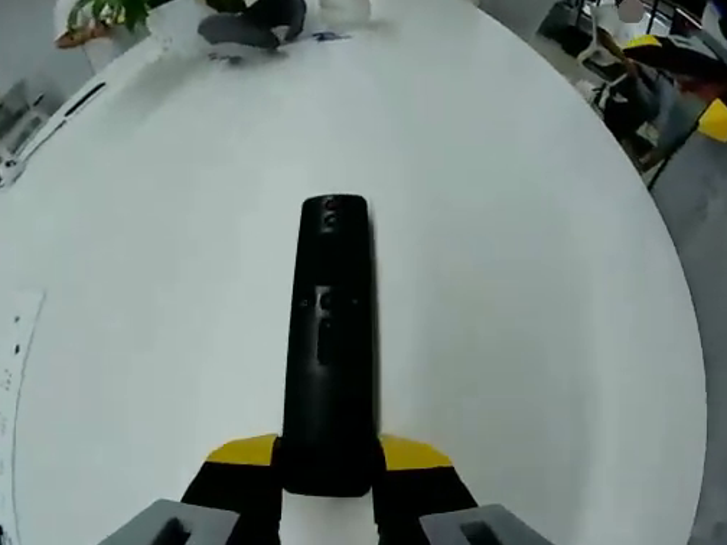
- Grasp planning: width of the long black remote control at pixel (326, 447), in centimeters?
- 3.6 cm
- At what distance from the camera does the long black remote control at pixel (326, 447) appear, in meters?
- 0.103 m
